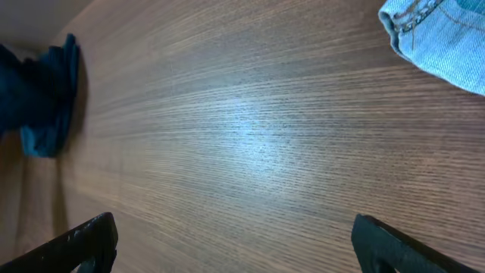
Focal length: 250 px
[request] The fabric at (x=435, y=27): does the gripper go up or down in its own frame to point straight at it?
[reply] For pointing at the fabric at (x=435, y=27), the required vertical shift in the gripper frame is up.
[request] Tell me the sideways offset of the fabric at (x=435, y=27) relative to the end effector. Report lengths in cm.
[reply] The arm's lateral step to align the jaws with the fabric at (x=435, y=27) is 9.8 centimetres to the right.
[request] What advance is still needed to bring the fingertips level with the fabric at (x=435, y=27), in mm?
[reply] Along the gripper's pointing direction, the fabric at (x=435, y=27) lies ahead of the fingertips by 63 millimetres.
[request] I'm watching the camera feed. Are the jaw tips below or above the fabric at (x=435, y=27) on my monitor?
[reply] In the image, the jaw tips are below the fabric at (x=435, y=27).
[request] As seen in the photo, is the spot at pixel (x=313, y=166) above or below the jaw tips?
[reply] In the photo, the spot at pixel (x=313, y=166) is above the jaw tips.
